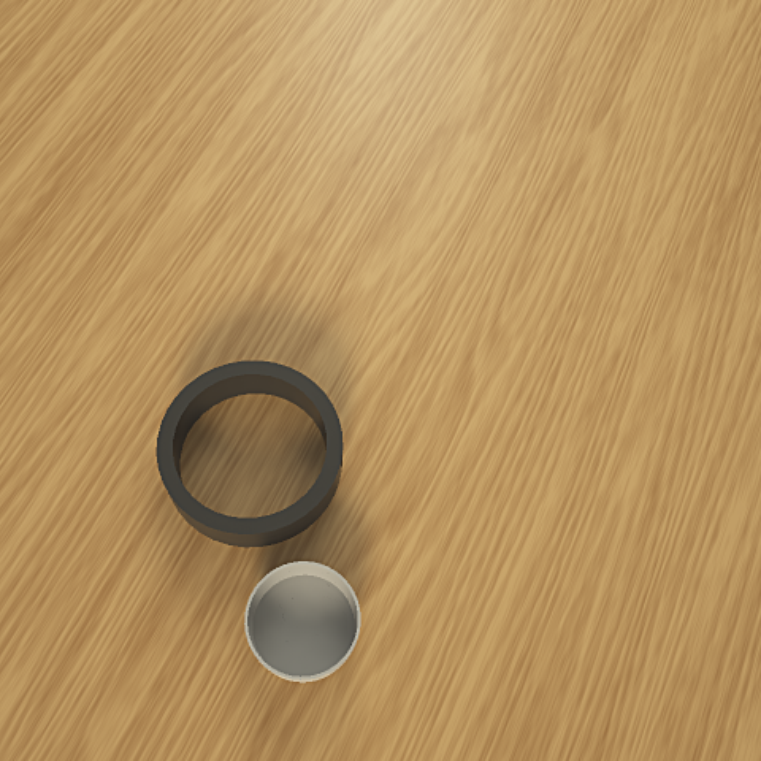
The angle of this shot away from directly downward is 26 degrees.
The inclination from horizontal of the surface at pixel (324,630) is 0 degrees.
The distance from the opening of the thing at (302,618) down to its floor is 2 centimetres.
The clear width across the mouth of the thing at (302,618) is 5 centimetres.
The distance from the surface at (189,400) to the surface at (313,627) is 13 centimetres.
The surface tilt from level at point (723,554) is 0 degrees.
